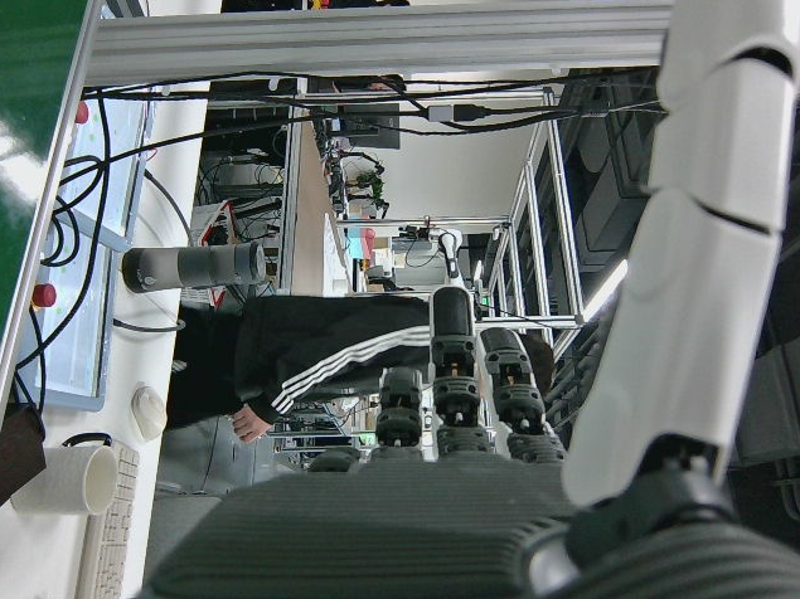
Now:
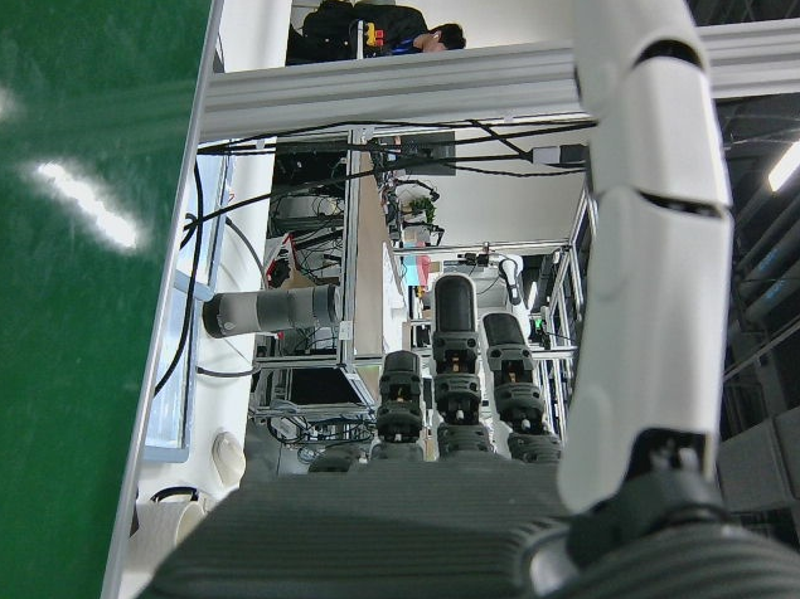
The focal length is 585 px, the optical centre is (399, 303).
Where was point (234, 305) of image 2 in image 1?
[155, 260]
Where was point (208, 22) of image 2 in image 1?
out of view
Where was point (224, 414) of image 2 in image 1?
[145, 369]
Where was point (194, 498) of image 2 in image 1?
[106, 444]
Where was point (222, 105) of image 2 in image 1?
[127, 48]
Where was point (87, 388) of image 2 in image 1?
out of view
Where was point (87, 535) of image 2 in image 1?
out of view
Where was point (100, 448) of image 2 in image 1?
out of view
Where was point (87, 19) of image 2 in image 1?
out of view
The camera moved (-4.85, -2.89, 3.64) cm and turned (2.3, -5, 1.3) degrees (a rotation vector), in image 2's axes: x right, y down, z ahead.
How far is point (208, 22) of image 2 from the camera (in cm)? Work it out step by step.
In image 1: out of view, so can't triangulate
Depth by eye ≈ 40.1 cm
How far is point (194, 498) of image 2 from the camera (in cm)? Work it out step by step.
In image 1: (106, 444)
Lens distortion: small
Corrected for the turn = (106, 444) rotated by (-2.3, 5, -1.3) degrees = (168, 469)
Parallax in y = 469 - 498 = -29 px
Pixels from centre = 469 - 303 = 166 px
Depth = (focal length × move down - pixels from centre × move ahead) / parallax = (585 × (-2.89) - 166 × 3.64) / (-29) = (-1690.65 - 604.24) / (-29) = -2294.89 / (-29) = 79.1 cm
